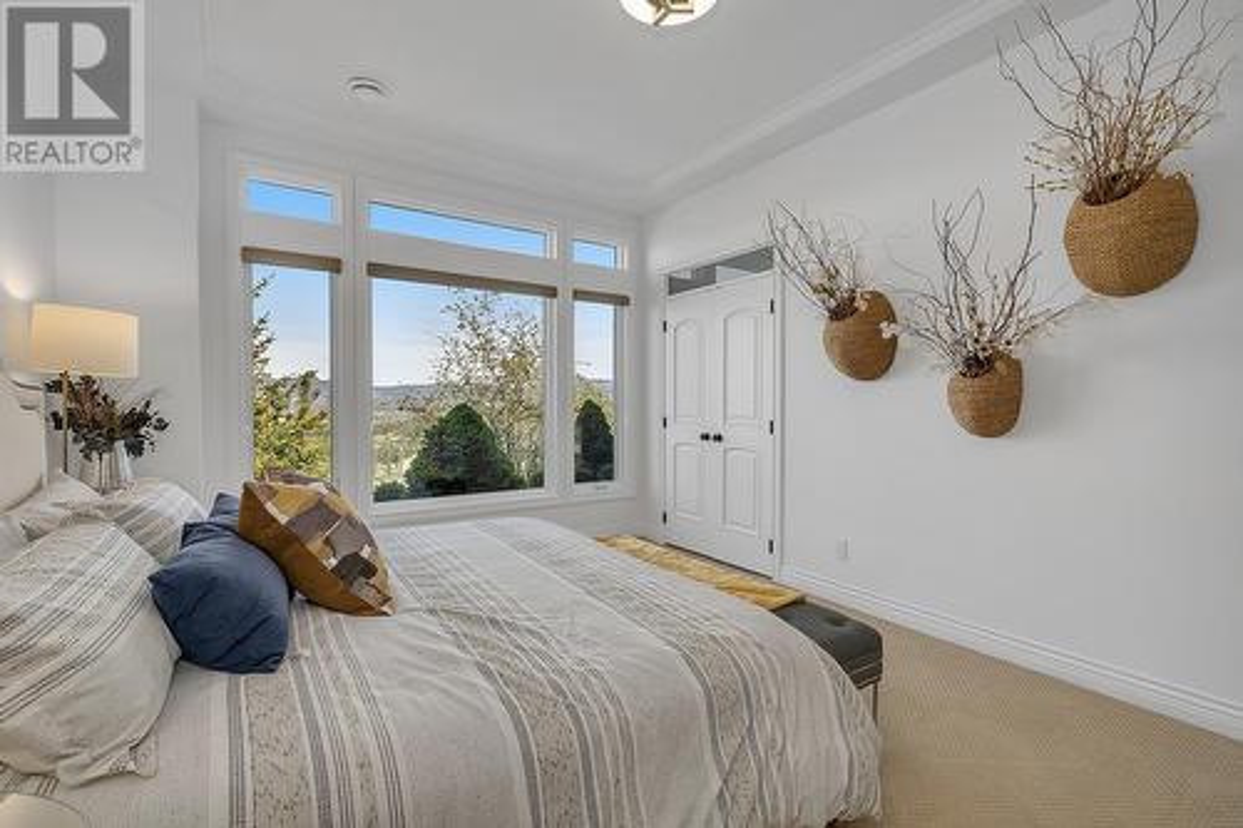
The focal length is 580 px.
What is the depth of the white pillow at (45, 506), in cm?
166.4
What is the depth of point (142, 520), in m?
1.66
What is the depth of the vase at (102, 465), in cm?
259.2
